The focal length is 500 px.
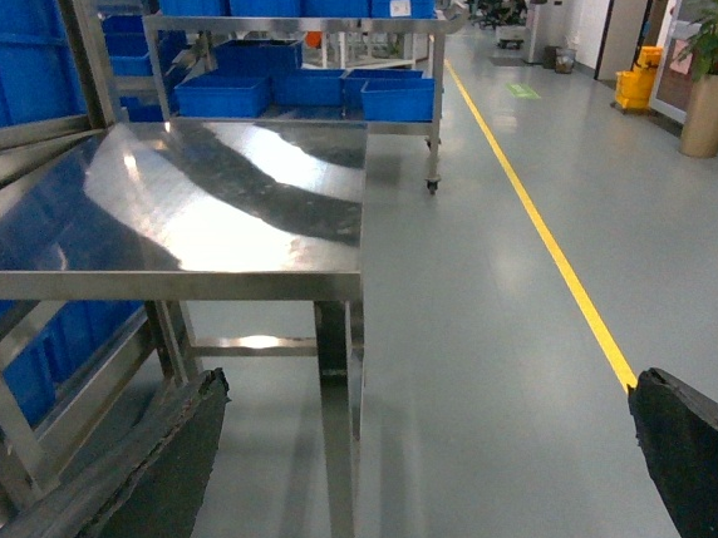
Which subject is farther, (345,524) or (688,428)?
(345,524)

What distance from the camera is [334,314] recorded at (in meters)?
0.582

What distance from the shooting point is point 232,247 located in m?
0.599

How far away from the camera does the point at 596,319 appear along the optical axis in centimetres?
178.3

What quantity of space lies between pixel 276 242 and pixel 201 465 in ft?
1.737

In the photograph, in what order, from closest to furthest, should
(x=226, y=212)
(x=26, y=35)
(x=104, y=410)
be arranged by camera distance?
(x=226, y=212) < (x=26, y=35) < (x=104, y=410)

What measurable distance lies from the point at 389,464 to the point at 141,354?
699 millimetres

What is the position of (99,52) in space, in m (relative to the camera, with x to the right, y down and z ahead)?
(-0.513, -0.431, 1.017)

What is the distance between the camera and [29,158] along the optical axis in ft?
2.776

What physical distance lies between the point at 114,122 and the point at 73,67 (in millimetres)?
133

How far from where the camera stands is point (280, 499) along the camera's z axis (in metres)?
1.182

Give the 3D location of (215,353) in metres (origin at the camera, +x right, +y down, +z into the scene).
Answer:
(-0.389, 0.229, 1.382)

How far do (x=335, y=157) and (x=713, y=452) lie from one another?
0.849 m

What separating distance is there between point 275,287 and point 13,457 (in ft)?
1.666

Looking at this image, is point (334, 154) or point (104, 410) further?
point (104, 410)

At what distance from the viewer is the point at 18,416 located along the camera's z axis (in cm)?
72.1

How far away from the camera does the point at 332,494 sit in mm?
769

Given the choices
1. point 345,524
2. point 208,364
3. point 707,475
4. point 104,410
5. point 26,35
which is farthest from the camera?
point 208,364

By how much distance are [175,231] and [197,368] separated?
85.6cm

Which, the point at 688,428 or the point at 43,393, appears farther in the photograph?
the point at 43,393

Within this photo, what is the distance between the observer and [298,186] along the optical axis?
0.770m

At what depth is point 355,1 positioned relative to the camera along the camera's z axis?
8.161ft

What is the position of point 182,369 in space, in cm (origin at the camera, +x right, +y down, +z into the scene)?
(-48.6, 27.9, 141.0)
